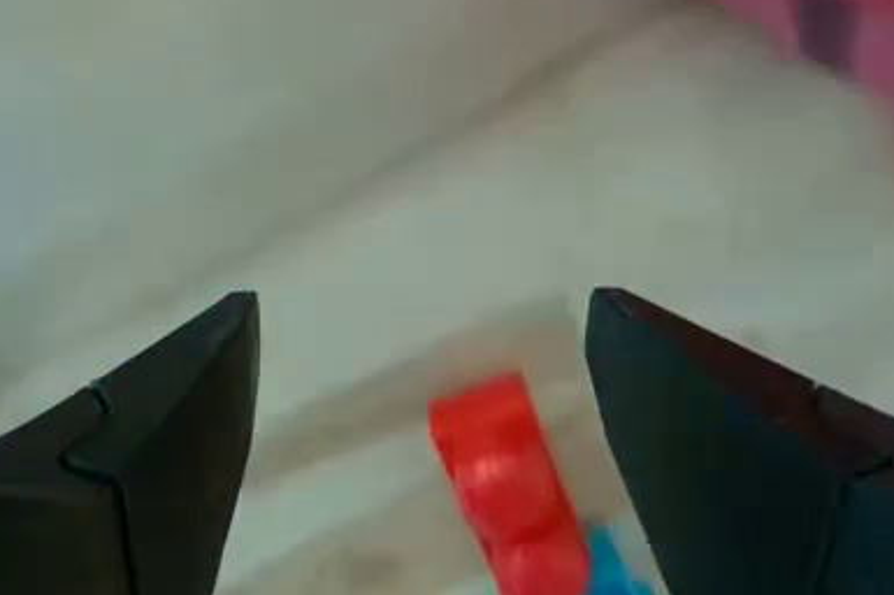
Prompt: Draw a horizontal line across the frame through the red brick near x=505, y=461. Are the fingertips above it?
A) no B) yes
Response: B) yes

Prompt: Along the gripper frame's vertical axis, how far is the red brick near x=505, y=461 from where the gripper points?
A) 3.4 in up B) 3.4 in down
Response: B) 3.4 in down

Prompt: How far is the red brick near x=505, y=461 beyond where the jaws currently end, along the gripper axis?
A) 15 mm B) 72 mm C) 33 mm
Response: B) 72 mm

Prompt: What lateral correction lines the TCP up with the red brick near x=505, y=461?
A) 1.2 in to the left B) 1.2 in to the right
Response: B) 1.2 in to the right

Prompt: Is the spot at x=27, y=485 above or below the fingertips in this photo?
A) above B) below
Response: B) below

